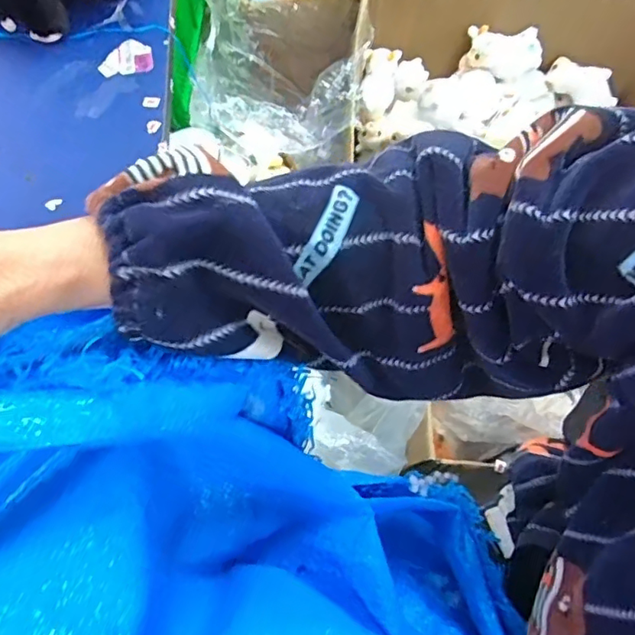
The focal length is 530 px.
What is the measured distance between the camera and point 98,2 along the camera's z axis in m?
0.45

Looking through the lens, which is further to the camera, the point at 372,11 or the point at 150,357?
the point at 372,11

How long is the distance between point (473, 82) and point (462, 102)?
0.05 metres

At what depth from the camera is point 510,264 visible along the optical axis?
8.97 inches

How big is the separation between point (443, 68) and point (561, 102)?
0.23 m

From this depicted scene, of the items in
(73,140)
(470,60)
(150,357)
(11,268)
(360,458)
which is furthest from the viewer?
(470,60)

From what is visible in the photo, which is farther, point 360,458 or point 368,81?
point 368,81

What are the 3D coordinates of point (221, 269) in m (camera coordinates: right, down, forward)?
(-0.040, -0.021, 0.219)

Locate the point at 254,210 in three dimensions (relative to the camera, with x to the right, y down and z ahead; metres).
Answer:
(-0.027, -0.046, 0.222)

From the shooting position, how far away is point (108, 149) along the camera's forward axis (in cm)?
37.6

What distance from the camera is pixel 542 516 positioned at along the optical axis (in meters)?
0.39

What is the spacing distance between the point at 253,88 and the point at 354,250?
0.60 meters

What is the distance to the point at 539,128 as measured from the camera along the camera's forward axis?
9.62 inches

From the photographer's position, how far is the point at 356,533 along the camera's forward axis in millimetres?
352

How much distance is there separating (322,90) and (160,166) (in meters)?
0.59

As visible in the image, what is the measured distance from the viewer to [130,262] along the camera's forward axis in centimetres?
20.4

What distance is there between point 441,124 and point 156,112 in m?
0.63

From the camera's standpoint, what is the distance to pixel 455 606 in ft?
1.17

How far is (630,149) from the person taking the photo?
0.21 m

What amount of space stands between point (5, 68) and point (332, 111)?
0.43 m

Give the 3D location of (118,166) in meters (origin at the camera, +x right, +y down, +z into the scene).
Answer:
(-0.143, -0.109, 0.369)

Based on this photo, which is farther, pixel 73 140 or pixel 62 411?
pixel 73 140

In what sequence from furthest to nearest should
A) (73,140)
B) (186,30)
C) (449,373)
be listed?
(186,30) → (73,140) → (449,373)
